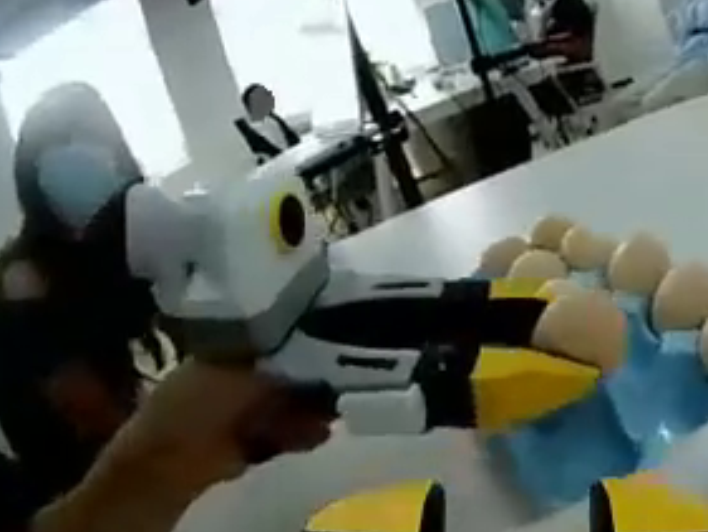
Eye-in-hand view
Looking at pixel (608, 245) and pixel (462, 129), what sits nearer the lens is pixel (608, 245).
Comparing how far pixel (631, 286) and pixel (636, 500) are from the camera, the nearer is pixel (636, 500).
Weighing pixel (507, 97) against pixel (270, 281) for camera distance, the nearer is pixel (270, 281).
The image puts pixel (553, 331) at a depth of 0.199 metres.
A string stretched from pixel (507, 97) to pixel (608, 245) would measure 2.099 metres.
